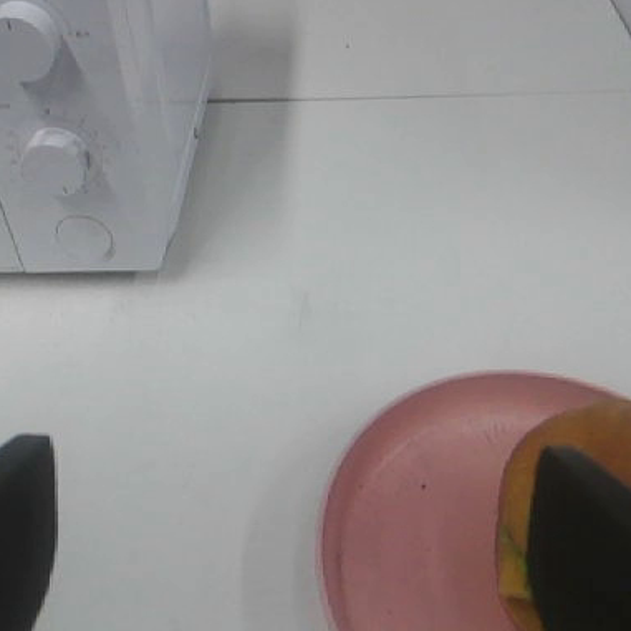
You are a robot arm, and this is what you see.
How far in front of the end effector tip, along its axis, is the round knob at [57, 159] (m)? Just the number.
0.374

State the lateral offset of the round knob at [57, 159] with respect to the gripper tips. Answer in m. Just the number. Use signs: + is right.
-0.136

